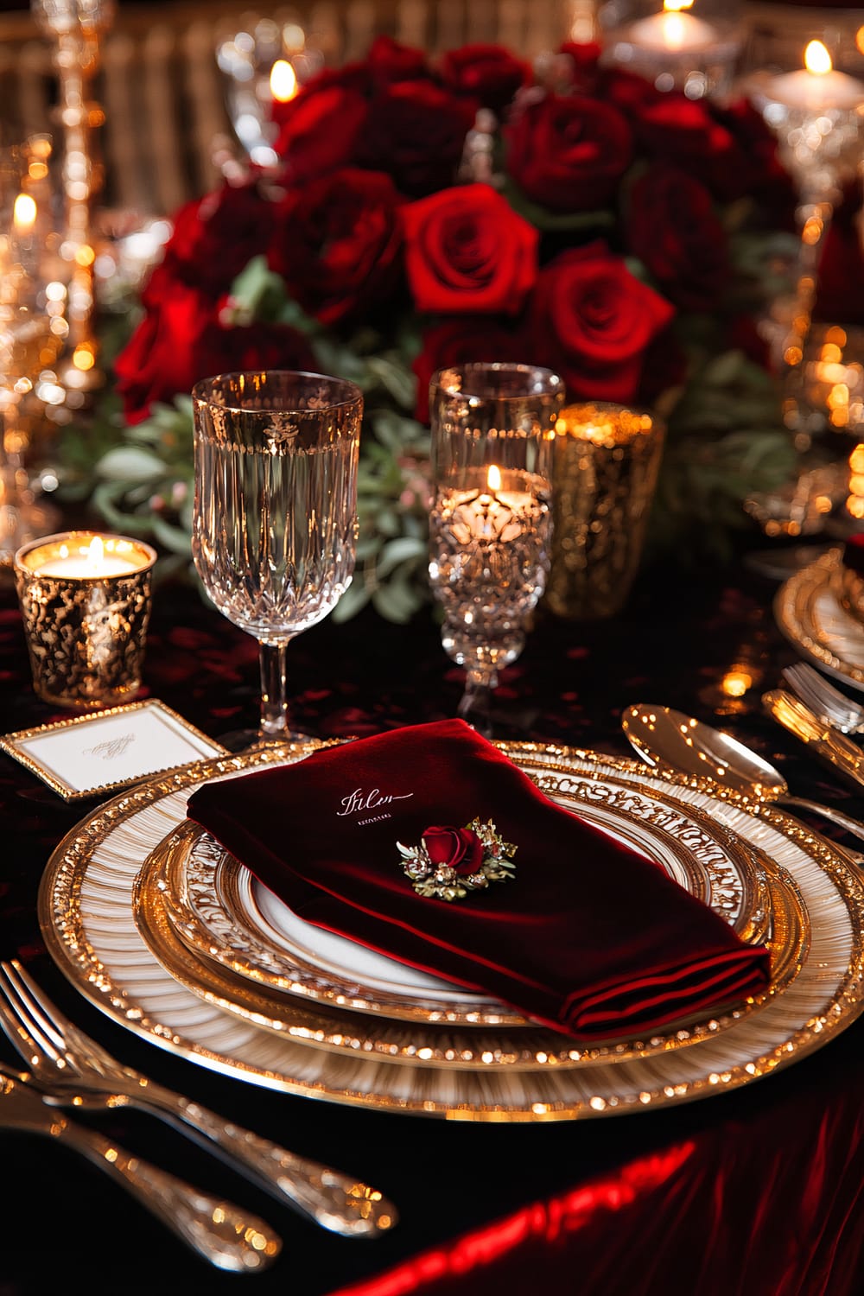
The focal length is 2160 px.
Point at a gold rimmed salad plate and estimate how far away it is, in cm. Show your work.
Pixel: (490, 1023)
Opposite edges: (163, 966), (806, 924)
Apparent size = sqrt((806 - 163)^2 + (966 - 924)^2) = 644 px
Real size ≈ 24.1 cm
Depth = focal length * real size / apparent size = 2160 * 24.1 / 644 = 80.8 cm
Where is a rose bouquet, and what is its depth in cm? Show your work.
Pixel: (473, 276)
Opposite edges: (131, 339), (789, 230)
Apparent size = sqrt((789 - 131)^2 + (339 - 230)^2) = 667 px
Real size ≈ 38.3 cm
Depth = focal length * real size / apparent size = 2160 * 38.3 / 667 = 124.0 cm
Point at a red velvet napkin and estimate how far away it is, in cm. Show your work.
Pixel: (503, 930)
Opposite edges: (212, 783), (759, 989)
Apparent size = sqrt((759 - 212)^2 + (989 - 783)^2) = 585 px
Real size ≈ 22.4 cm
Depth = focal length * real size / apparent size = 2160 * 22.4 / 585 = 82.7 cm
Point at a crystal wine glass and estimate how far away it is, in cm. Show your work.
Pixel: (491, 513)
Opposite edges: (478, 731), (498, 365)
Apparent size = sqrt((498 - 478)^2 + (731 - 365)^2) = 367 px
Real size ≈ 17.8 cm
Depth = focal length * real size / apparent size = 2160 * 17.8 / 367 = 104.8 cm
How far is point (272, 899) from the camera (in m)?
0.833
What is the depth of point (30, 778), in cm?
97.6
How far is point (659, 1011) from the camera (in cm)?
78.1
